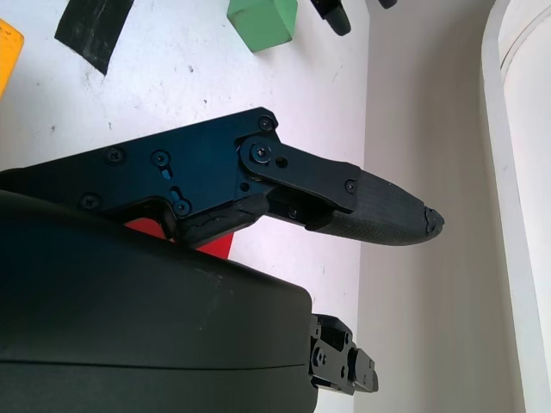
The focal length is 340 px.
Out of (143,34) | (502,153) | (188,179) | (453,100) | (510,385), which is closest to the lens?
(188,179)

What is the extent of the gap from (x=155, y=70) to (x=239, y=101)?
0.343 feet

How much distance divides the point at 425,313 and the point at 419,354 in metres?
0.098

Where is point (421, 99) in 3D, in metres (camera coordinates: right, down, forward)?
(0.443, -0.345, 1.076)

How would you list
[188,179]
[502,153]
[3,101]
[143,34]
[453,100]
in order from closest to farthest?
1. [188,179]
2. [3,101]
3. [143,34]
4. [502,153]
5. [453,100]

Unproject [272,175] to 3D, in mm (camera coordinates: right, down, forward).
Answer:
(-3, -8, 88)

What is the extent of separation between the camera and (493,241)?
0.764m

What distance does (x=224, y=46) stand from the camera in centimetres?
30.3

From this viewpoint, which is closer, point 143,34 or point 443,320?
point 143,34

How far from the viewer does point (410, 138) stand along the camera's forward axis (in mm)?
1044

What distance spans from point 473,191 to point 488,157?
0.587 feet

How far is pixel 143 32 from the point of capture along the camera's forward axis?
0.220 meters

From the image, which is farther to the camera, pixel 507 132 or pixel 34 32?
pixel 507 132

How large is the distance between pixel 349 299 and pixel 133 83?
52.7cm

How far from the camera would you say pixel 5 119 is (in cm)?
14.8

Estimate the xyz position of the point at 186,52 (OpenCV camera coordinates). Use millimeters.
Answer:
(-74, -119, 257)

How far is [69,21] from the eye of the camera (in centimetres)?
17.6

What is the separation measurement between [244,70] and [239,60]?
0.011 m

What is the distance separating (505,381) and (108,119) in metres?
0.860

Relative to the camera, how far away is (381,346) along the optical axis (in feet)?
2.727

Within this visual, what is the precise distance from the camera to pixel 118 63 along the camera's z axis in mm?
202

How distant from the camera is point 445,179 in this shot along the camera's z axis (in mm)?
960

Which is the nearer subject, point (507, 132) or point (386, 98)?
point (507, 132)
